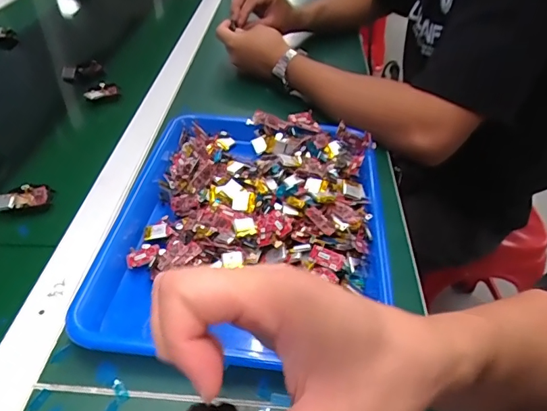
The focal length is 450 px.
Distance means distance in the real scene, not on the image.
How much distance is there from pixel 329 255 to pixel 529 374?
171 millimetres

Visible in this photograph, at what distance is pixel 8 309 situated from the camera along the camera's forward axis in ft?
1.207

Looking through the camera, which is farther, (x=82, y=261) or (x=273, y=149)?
(x=273, y=149)

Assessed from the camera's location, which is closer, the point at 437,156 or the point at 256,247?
the point at 256,247

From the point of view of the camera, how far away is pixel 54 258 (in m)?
0.411

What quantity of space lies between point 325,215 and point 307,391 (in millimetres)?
255

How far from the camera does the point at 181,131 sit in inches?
21.28

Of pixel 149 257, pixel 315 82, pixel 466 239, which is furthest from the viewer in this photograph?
pixel 466 239

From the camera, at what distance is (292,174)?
0.453 metres

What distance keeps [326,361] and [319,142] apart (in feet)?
1.251

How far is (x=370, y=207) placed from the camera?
1.435ft

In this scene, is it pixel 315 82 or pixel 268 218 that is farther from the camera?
pixel 315 82

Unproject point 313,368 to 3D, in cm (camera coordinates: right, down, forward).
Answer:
(1.5, 6.1, 16.8)

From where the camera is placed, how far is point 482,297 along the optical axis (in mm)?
1318

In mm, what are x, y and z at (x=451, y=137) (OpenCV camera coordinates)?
(209, -80, 527)

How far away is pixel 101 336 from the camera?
0.325m

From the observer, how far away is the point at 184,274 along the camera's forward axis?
167mm

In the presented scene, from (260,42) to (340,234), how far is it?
1.197 feet

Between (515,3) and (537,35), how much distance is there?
0.096m

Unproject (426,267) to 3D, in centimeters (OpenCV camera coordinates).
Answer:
(26.6, 10.8, 77.9)

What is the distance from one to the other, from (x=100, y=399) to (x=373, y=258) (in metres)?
0.247

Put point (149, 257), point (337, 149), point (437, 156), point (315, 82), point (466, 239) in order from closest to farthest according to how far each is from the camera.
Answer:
point (149, 257) → point (337, 149) → point (437, 156) → point (315, 82) → point (466, 239)

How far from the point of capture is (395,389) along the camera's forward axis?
171 mm
